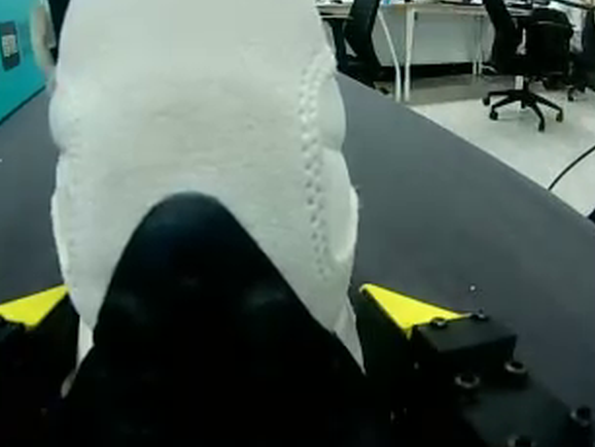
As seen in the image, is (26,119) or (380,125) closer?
(380,125)

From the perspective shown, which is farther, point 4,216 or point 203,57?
point 4,216

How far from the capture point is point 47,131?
12.31 inches

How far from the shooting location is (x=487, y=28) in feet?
10.633

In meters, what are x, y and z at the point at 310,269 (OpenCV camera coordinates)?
(0.002, 0.008, 0.070)

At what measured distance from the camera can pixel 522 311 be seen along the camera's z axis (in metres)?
0.139

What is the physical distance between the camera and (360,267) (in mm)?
166

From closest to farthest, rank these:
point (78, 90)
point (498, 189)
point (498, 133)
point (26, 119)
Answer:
point (78, 90)
point (498, 189)
point (26, 119)
point (498, 133)

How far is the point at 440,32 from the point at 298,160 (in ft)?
12.542

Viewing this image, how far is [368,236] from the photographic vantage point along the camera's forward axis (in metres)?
0.186

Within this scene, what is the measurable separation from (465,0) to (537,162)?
1.766 meters

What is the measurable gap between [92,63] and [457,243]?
0.166 meters

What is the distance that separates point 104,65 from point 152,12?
1.2 cm

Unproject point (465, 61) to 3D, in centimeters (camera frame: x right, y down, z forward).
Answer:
(167.0, -143.8, 347.0)

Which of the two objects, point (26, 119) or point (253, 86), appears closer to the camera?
point (253, 86)

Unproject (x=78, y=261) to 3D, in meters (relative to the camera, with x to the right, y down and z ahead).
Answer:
(-0.039, 0.008, 0.067)

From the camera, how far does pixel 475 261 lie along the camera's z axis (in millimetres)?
167

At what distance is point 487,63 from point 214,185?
13.517 ft

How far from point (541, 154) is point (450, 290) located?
8.091 feet

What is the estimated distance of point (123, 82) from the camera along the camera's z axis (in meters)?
0.057

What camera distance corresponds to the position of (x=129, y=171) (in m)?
0.061

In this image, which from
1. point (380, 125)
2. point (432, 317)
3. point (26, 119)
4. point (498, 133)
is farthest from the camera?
point (498, 133)

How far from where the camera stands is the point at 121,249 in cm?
6.4
